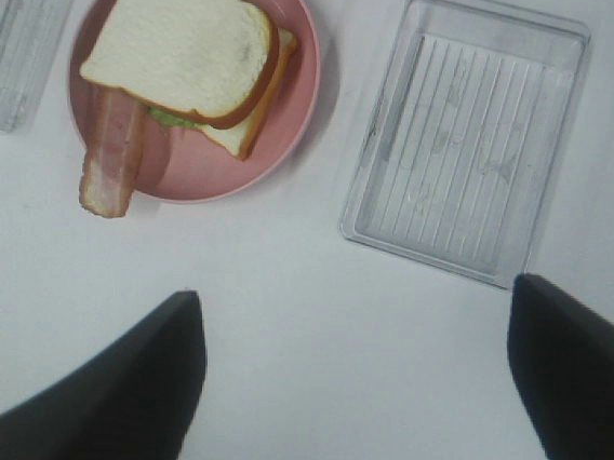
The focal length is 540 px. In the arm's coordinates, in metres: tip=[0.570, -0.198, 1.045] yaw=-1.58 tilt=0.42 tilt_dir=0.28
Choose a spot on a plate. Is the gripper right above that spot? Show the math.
Plate: pixel (186, 168)
Going straight down, the gripper lands at: (384, 233)
Gap right in the image ≈ -0.161 m
Gap up in the image ≈ 0.051 m
Image right, in the arm's axes = (cos(yaw), sin(yaw)) = (cos(-1.58), sin(-1.58)) = (-0.009, -1.000)
Image up, in the arm's axes = (-sin(yaw), cos(yaw)) = (1.000, -0.009)
Move = gap right * image right + gap up * image up = -0.161 * (-0.009, -1.000) + 0.051 * (1.000, -0.009) = (0.052, 0.161) m
Goal = tip + move = (0.570, -0.198) + (0.052, 0.161) = (0.622, -0.037) m
Distance to move = sqrt(0.052^2 + 0.161^2) = 0.169 m
Lined up (within 0.02 m)? 0.169 >= 0.02, so no
